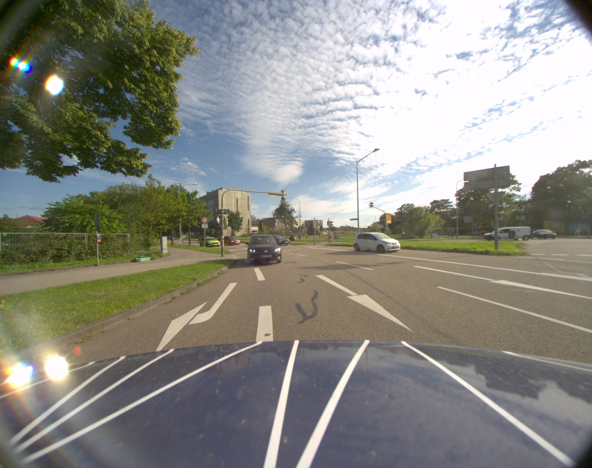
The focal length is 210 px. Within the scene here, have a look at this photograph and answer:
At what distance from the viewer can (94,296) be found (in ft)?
19.7

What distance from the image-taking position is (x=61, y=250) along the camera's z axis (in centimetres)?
1349

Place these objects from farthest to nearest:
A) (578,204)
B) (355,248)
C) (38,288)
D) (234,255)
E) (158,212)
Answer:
(578,204), (158,212), (234,255), (355,248), (38,288)

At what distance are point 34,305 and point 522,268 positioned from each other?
51.6ft

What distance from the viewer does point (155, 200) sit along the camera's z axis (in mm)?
22977

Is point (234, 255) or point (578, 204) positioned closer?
point (234, 255)

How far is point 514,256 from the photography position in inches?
425

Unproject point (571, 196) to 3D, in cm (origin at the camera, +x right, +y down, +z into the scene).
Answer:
(5723, -830, 4333)

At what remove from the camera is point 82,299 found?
569cm

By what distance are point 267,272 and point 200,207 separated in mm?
22726

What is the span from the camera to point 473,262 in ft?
32.5

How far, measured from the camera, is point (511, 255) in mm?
10821

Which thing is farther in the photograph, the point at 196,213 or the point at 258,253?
the point at 196,213

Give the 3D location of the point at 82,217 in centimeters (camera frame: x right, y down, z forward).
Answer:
(-1679, -148, 1627)

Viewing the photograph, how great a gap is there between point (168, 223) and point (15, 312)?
27559 mm

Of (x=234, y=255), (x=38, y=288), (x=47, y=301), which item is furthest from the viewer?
(x=234, y=255)

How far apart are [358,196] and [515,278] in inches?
720

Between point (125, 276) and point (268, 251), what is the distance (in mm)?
6203

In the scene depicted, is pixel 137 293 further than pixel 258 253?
No

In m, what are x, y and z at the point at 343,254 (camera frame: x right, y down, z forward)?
(3.44, 1.37, 15.55)

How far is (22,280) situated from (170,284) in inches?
253

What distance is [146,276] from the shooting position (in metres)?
8.67

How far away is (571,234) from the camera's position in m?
37.7
